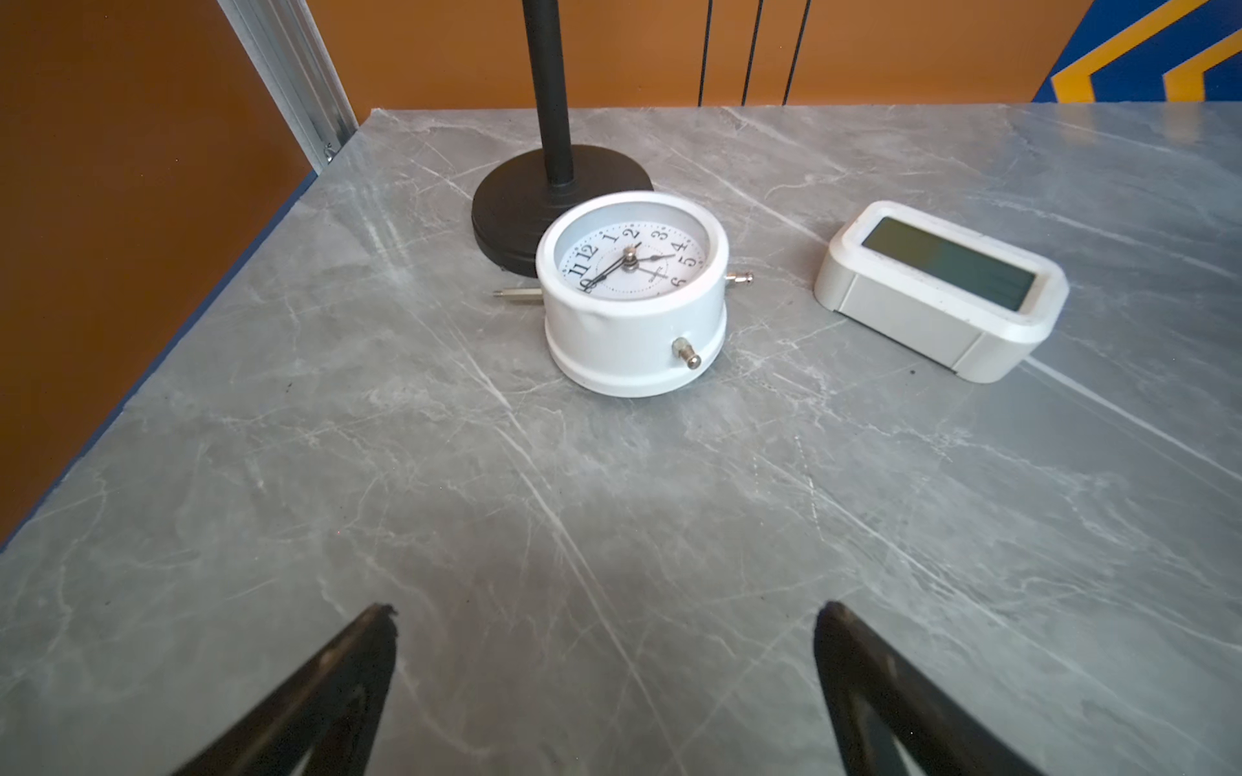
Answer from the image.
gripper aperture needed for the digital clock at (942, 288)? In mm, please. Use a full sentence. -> Width-wise, the digital clock at (942, 288) comes in at 58 millimetres.
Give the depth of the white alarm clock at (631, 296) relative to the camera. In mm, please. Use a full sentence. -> The estimated depth of the white alarm clock at (631, 296) from the camera is 176 millimetres.
